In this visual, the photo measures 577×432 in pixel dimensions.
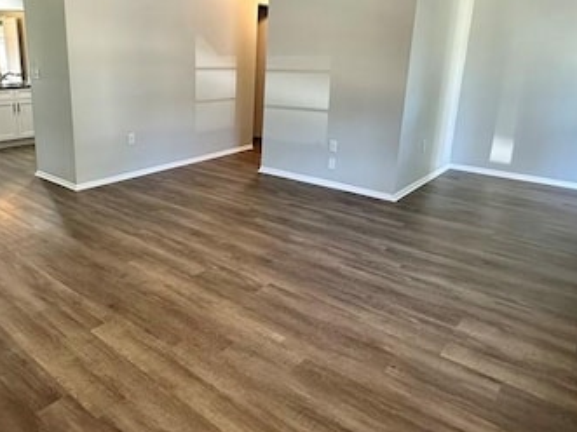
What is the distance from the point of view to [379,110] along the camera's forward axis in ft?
14.8

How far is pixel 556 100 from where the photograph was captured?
5.47 metres

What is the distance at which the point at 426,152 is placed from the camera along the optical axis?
5.33m

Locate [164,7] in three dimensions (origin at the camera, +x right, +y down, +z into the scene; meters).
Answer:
(-1.47, -2.46, 4.62)

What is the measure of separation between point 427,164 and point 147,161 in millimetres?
3371

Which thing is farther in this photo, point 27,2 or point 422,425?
point 27,2

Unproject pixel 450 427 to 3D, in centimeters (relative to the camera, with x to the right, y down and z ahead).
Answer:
(61, 84, 203)

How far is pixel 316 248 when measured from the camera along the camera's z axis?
11.5 ft

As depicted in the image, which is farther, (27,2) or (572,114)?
(572,114)

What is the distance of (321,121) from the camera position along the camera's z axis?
4.89 m

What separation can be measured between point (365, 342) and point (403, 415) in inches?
18.5

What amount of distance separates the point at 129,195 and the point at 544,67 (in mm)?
4882

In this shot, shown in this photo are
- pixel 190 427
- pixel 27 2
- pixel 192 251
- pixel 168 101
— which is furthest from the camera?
pixel 168 101

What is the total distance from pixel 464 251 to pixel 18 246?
345 centimetres

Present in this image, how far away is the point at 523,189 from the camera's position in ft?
18.1

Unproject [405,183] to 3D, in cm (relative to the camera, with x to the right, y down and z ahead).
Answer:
(117, -39, 496)

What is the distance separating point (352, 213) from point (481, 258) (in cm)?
111

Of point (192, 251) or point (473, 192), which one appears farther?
point (473, 192)

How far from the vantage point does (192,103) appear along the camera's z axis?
17.8ft

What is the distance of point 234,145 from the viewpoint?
642 cm

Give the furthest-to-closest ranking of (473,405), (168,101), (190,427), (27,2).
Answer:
(168,101), (27,2), (473,405), (190,427)

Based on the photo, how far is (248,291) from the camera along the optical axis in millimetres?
2795

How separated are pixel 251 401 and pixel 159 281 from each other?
1.13 meters
